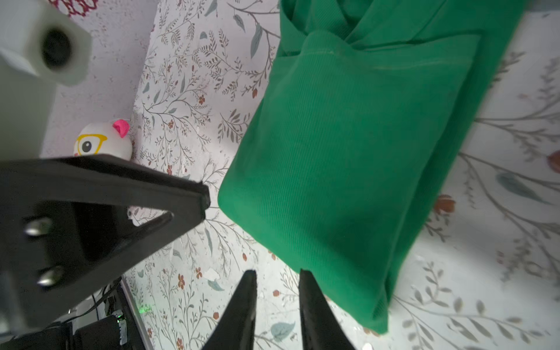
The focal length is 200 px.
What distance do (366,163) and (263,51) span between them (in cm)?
18.0

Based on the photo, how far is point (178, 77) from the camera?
34.0cm

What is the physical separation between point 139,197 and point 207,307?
0.213 meters

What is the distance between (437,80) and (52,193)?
0.196 m

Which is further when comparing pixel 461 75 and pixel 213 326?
pixel 213 326

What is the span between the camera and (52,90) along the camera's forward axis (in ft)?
0.348

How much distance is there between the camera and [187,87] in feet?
1.043

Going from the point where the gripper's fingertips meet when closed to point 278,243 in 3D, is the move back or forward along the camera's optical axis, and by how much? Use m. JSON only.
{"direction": "forward", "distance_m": 0.048}

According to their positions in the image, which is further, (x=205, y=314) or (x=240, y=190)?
(x=205, y=314)

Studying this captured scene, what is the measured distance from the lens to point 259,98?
0.225 m

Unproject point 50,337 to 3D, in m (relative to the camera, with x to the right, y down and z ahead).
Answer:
(-0.328, 0.224, 0.280)

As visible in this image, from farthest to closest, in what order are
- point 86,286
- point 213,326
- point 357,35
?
point 213,326 > point 357,35 > point 86,286

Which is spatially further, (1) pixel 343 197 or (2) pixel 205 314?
(2) pixel 205 314

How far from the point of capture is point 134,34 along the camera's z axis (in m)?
0.459

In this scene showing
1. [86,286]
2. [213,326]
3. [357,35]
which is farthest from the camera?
[213,326]

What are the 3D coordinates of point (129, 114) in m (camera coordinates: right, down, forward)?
(-0.386, -0.136, 0.507)

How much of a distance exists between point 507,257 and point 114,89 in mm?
670

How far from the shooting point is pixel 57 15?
10.0 cm

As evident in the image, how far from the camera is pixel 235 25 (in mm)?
261

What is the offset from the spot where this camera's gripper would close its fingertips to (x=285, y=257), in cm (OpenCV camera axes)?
(0.6, 0.9, 4.8)

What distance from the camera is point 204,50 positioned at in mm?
298

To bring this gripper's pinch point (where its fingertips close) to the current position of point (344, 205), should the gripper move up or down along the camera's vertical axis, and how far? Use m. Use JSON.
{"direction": "up", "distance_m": 0.030}

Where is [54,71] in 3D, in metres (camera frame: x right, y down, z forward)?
(-0.121, -0.050, 0.106)

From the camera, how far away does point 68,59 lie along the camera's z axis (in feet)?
0.362

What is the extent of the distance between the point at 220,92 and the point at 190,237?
0.194 meters

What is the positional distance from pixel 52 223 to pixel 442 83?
20.6 centimetres

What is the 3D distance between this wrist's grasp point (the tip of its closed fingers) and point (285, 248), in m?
0.044
